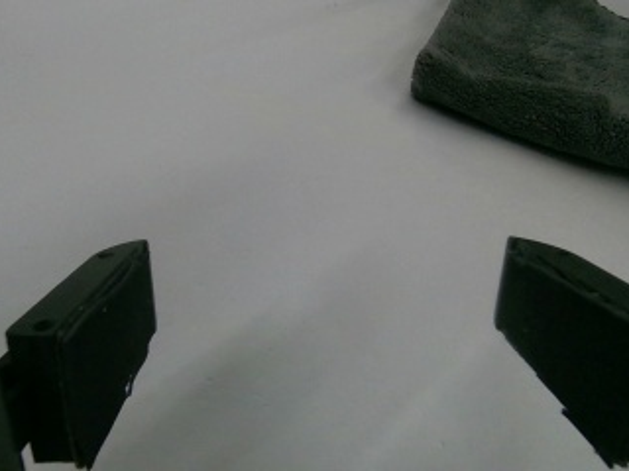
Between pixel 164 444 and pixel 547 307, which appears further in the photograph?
pixel 164 444

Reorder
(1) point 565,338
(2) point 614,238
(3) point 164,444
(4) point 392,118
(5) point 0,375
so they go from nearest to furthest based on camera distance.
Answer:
(5) point 0,375, (1) point 565,338, (3) point 164,444, (2) point 614,238, (4) point 392,118

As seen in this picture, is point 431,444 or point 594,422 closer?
point 594,422

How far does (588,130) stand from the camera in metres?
0.21

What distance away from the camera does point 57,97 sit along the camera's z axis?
0.631ft

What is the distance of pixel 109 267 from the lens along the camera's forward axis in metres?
0.08

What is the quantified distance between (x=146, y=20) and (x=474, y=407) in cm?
25.9

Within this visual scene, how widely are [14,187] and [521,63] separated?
0.820 ft

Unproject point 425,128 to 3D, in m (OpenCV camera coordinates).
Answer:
(0.056, -0.054, 0.221)

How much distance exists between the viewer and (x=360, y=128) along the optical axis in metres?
0.21

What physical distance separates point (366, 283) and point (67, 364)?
0.11m

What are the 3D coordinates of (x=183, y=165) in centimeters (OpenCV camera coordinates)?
(-5.6, -3.0, 17.8)

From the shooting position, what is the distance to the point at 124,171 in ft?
0.56

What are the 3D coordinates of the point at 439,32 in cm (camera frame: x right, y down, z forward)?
(6.8, -11.2, 24.0)

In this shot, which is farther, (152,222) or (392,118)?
(392,118)

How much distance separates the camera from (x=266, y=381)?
0.426 feet

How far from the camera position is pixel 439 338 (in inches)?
5.86

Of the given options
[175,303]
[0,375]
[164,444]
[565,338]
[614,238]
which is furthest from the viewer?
[614,238]

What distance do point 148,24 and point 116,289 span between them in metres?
0.22

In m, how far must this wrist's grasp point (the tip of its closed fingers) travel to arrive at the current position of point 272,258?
0.05

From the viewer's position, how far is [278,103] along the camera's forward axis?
0.21 metres

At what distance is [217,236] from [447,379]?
0.09 metres

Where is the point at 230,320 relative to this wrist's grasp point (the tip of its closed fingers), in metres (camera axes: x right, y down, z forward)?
(-0.029, 0.022, 0.027)

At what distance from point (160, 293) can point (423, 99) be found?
17.1cm

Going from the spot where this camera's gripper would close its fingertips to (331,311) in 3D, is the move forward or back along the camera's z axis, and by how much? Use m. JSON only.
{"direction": "forward", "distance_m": 0.036}

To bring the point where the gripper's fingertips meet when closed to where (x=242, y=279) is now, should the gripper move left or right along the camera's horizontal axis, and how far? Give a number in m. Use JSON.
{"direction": "left", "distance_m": 0.026}

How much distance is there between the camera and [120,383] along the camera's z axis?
0.08 metres
